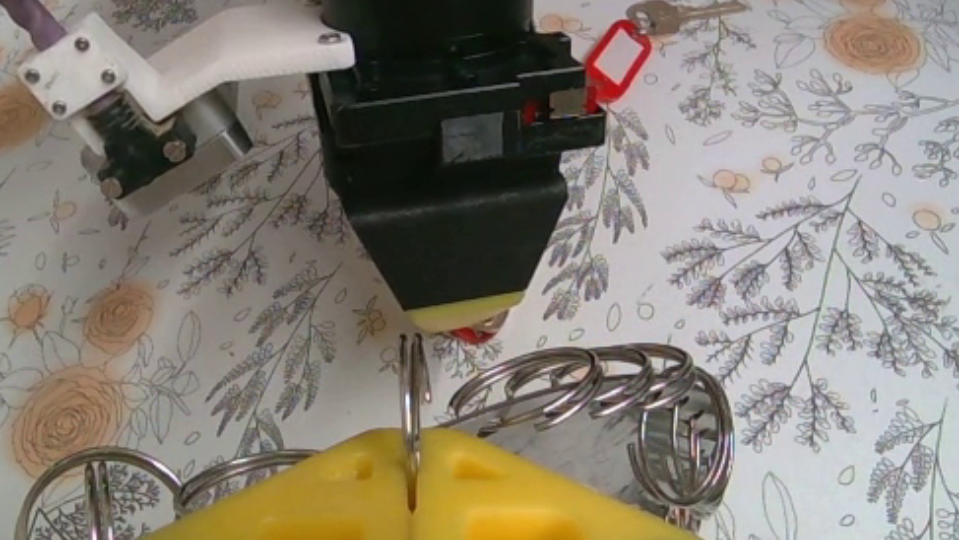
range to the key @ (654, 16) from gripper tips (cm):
32
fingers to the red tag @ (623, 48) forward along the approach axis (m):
0.26
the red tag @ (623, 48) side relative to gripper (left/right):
right
